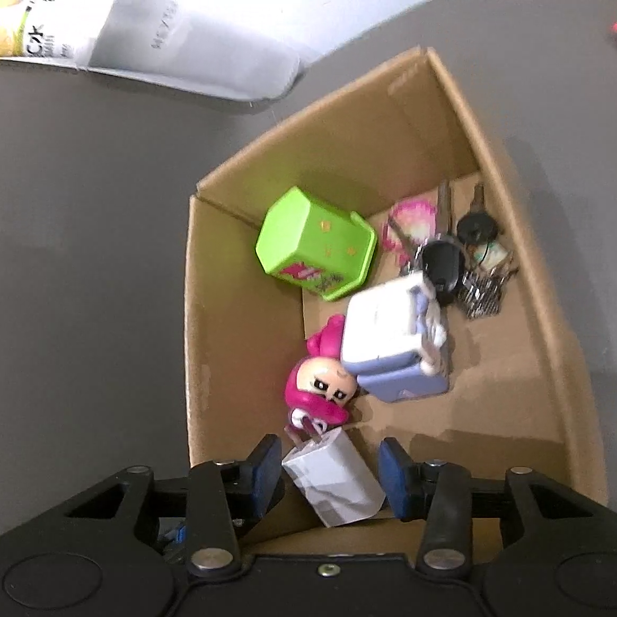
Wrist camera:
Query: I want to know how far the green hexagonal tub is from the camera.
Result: 0.196 metres.
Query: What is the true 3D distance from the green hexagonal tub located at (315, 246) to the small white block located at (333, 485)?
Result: 0.121 metres.
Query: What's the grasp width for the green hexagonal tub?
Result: 0.066 metres.
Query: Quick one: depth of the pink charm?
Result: 0.210 metres.
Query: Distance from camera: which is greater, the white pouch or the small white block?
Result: The white pouch.
